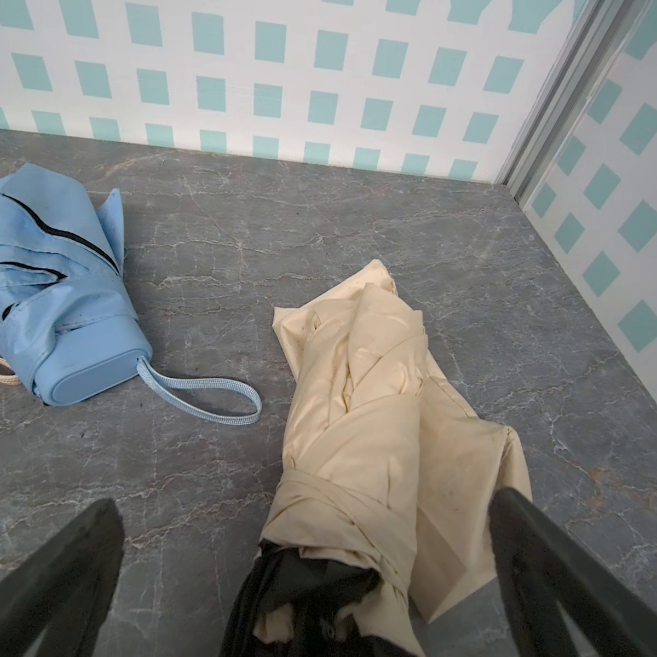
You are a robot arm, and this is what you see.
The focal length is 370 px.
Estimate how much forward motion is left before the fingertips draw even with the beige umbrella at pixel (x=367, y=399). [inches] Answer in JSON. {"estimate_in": 2.6}
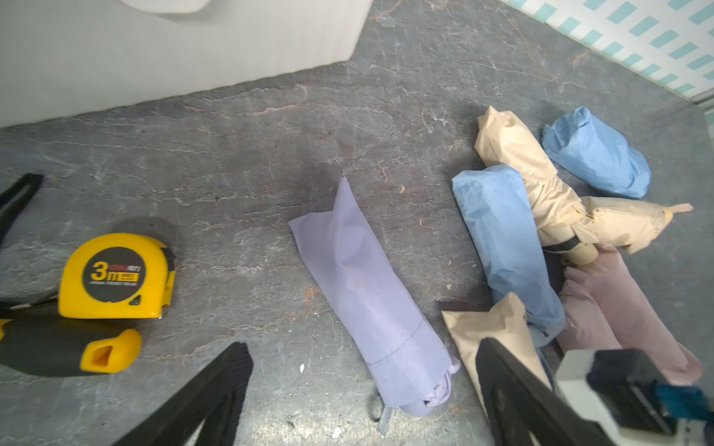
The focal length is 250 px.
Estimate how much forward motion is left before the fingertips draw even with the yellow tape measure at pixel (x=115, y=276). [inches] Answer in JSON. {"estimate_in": 2.7}
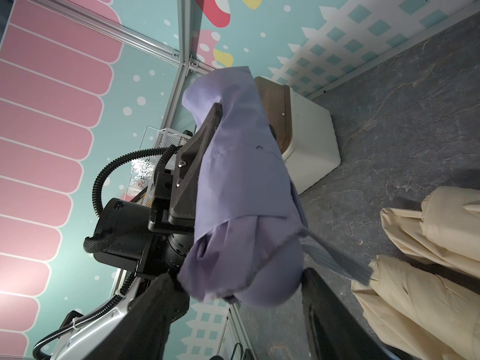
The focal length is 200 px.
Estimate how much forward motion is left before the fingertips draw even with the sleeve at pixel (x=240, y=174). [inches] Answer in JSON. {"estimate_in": 1.2}
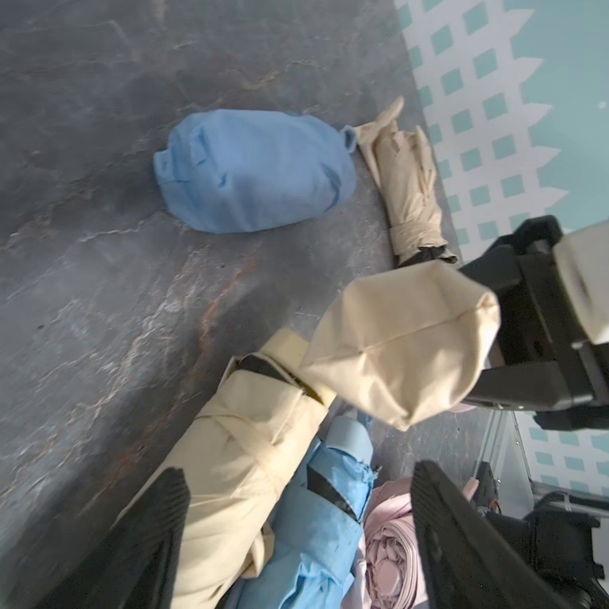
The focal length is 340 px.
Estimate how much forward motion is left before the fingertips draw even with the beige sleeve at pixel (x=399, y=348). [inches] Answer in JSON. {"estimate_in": 1.5}
